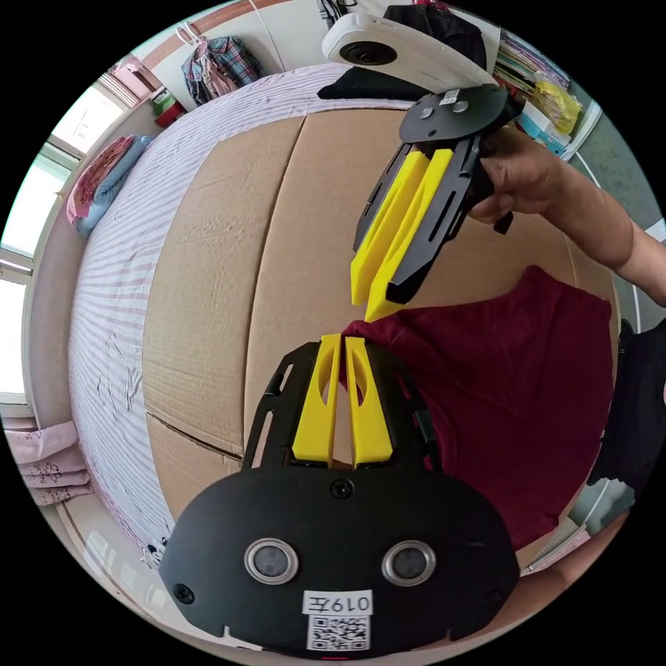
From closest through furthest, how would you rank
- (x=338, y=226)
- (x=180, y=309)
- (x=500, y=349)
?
(x=500, y=349) → (x=338, y=226) → (x=180, y=309)

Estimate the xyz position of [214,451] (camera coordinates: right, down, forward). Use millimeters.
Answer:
(-203, 191, 255)

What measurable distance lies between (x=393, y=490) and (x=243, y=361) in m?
0.257

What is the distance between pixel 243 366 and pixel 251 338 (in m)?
0.042

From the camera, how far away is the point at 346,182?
0.822 feet

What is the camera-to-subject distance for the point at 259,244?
26.6 centimetres

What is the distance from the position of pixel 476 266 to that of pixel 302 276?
237 millimetres

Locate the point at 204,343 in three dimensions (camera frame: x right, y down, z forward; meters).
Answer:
(-0.207, 0.010, 0.268)

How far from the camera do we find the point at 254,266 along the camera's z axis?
10.39 inches

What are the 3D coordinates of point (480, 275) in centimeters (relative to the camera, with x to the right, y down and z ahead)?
(19.3, -8.3, 21.1)

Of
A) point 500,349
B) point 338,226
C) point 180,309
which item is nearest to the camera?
point 500,349

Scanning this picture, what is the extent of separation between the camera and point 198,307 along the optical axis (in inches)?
10.80

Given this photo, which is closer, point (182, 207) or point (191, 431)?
point (191, 431)

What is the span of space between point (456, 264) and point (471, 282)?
0.101 feet

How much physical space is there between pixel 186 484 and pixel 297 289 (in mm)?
455

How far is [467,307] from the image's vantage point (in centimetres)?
20.1

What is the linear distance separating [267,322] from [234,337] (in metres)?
0.058

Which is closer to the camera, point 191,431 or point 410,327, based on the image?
point 410,327

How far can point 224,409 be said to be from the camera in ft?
0.845

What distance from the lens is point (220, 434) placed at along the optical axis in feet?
0.842

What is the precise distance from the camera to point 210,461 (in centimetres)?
25.5

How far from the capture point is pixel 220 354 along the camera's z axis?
263mm

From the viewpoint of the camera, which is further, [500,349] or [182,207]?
[182,207]
